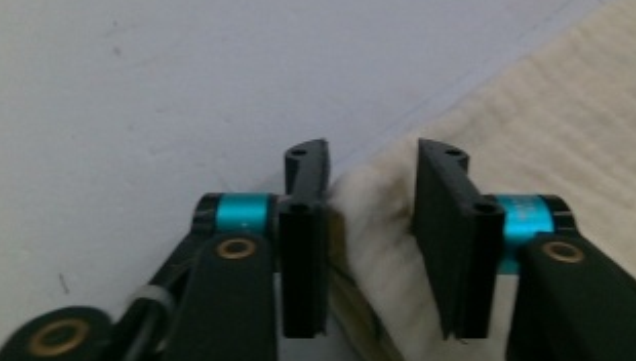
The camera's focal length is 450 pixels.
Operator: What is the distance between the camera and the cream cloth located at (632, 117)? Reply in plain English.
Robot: The photo places the cream cloth located at (632, 117) at a depth of 10.6 cm.
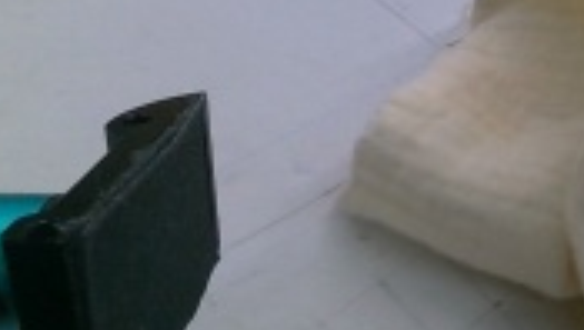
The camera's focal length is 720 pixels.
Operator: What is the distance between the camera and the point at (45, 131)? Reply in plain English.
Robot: The photo places the point at (45, 131) at a depth of 22.5 cm.
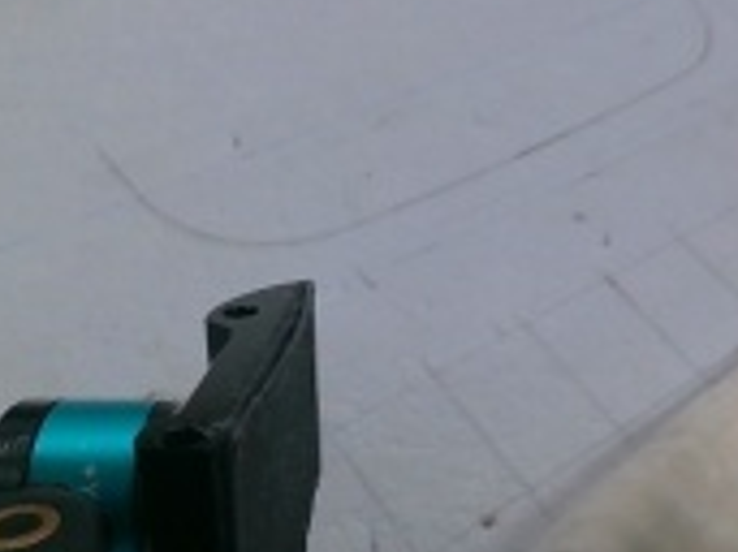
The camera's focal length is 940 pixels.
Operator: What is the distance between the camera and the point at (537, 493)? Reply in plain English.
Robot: The photo places the point at (537, 493) at a depth of 13.5 cm.
